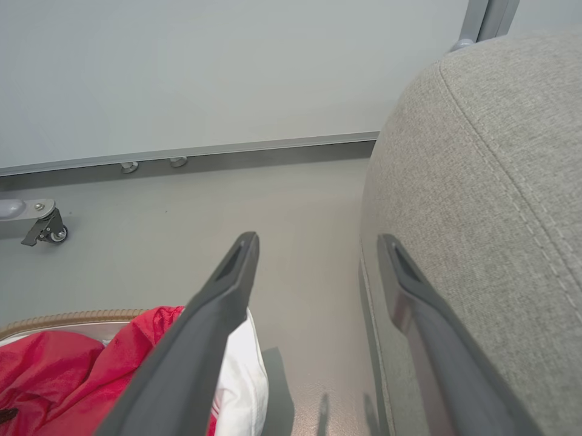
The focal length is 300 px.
### Find the seat. Give the pixel, then the depth in centimeters.
(555, 182), 12.4 centimetres

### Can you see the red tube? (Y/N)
N

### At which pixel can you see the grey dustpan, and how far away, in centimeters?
grey dustpan not visible

### Give a pixel on a wheeled metal frame leg, and its distance along the optical axis in centimeters.
(42, 224), 55.1 centimetres

